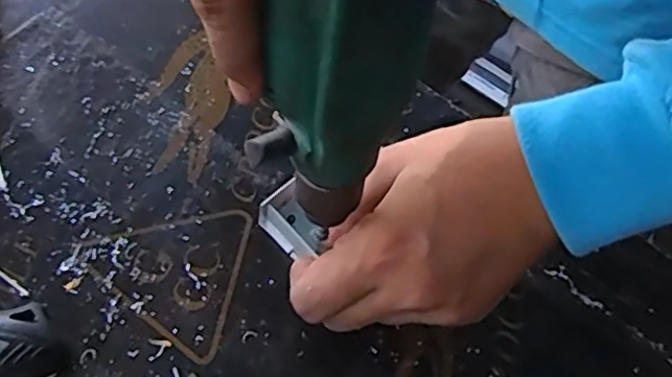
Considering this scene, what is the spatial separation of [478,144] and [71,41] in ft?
0.85

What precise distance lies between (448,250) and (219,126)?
0.16 metres

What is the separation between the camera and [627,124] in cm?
25.4

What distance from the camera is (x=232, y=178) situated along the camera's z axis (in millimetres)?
355

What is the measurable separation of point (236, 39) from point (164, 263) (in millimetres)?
174

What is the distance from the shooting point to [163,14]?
0.41 meters

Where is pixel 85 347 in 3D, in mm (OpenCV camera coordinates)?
(-121, 75, 306)

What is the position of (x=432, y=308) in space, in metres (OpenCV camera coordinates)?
(0.038, 0.049, 0.276)

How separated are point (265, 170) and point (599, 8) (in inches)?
9.00

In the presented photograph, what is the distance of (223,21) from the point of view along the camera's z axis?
7.08 inches

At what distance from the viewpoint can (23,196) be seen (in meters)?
0.34

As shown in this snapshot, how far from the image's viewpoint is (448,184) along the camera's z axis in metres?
0.27

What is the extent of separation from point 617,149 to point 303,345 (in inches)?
6.43

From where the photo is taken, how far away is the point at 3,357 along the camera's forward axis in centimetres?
28.3

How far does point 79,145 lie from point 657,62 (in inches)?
11.15

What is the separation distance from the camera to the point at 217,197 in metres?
0.35

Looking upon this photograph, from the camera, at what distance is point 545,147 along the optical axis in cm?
26.6

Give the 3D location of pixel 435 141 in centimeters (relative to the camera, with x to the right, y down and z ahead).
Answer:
(4.1, -2.1, 28.5)
